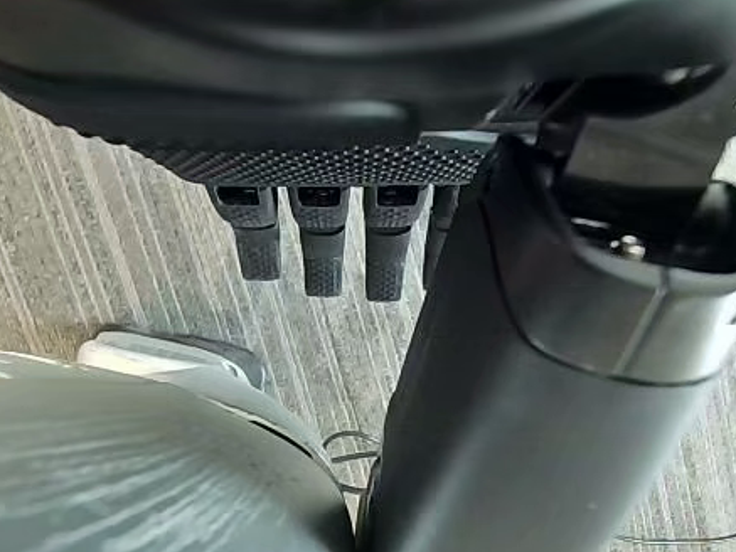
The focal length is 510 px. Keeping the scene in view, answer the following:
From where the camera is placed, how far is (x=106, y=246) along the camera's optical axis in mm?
621

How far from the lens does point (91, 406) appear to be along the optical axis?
0.292 feet

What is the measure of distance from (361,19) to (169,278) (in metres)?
0.64

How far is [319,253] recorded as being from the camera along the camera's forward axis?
0.17 m

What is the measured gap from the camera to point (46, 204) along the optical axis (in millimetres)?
608

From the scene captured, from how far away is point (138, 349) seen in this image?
22.86 inches

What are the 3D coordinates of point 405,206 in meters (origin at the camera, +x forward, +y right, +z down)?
(0.130, 0.009, -0.017)

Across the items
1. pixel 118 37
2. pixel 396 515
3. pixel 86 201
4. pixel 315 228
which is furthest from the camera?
pixel 86 201

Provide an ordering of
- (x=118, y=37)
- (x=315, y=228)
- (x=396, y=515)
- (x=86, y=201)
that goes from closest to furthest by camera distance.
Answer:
1. (x=118, y=37)
2. (x=396, y=515)
3. (x=315, y=228)
4. (x=86, y=201)

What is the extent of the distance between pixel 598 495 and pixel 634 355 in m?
0.02

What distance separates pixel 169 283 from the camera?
637 mm

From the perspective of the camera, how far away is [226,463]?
0.315 feet

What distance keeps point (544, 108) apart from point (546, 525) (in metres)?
0.06

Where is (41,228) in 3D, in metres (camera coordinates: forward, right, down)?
(0.609, -0.392, -0.057)

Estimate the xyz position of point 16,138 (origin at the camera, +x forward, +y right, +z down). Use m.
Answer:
(0.596, -0.412, -0.160)

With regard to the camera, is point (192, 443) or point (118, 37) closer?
point (118, 37)

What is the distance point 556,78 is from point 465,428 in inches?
1.75

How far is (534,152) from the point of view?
6.2 centimetres

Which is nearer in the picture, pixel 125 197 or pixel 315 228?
pixel 315 228

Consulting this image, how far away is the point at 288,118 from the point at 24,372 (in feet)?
0.24

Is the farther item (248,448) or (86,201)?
(86,201)

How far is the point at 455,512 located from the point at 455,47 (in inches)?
2.47

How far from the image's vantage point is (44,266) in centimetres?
61.3
